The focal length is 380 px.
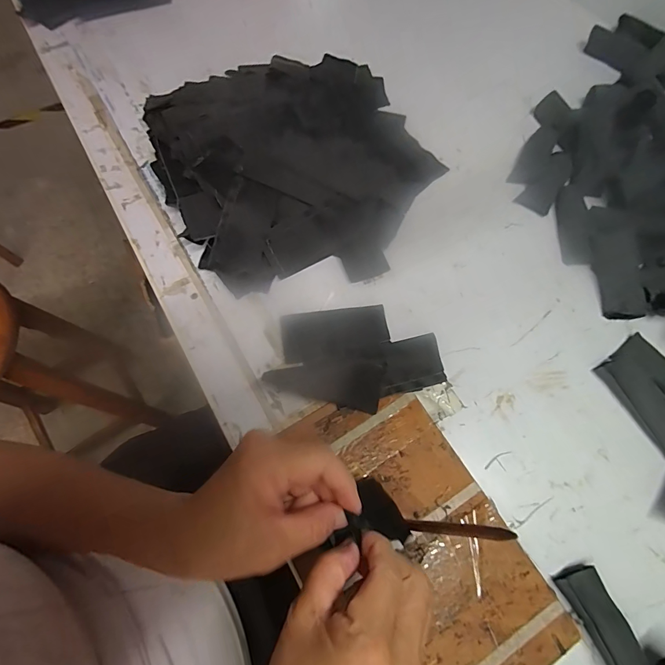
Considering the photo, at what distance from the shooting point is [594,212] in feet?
1.591

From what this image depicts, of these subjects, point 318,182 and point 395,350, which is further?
point 318,182

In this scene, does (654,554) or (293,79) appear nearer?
(654,554)

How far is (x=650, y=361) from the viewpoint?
0.410m

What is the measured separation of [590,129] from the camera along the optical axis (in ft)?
1.693

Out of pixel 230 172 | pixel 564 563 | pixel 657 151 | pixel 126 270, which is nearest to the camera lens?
pixel 564 563

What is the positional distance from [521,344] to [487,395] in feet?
0.244

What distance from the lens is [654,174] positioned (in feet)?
1.546

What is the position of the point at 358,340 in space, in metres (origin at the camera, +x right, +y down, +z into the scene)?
(0.028, 0.009, 0.402)

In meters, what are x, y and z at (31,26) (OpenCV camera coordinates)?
(-0.481, -0.488, 0.612)

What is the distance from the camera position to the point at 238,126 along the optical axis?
0.446m

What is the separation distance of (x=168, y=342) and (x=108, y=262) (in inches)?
14.48

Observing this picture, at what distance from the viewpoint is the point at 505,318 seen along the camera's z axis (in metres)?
0.440

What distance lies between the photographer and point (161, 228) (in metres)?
0.475

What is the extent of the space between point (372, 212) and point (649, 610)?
46.3cm

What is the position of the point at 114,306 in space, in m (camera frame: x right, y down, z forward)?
(-0.738, -0.089, 1.298)

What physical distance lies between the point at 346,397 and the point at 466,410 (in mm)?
126

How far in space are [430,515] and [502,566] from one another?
0.072m

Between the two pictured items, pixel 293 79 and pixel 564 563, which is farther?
pixel 293 79

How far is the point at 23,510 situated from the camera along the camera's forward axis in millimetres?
233

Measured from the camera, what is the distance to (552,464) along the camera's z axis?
0.376m

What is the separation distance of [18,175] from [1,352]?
1399 mm

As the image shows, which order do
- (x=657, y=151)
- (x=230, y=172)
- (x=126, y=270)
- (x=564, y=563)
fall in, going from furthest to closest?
(x=126, y=270)
(x=657, y=151)
(x=230, y=172)
(x=564, y=563)
